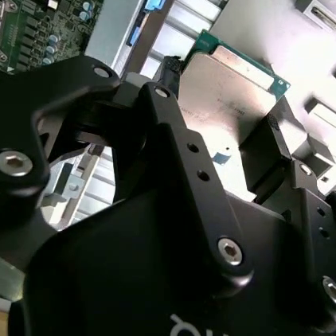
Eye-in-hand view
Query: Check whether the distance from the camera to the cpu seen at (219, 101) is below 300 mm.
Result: Yes.
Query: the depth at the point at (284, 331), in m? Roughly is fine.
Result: About 0.07 m.
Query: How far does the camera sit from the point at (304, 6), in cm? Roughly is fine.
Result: About 28 cm.
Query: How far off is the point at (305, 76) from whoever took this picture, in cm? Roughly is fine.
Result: About 33 cm.
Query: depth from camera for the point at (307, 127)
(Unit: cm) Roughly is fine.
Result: About 37 cm.
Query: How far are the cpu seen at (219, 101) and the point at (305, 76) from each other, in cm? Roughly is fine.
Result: About 24 cm.
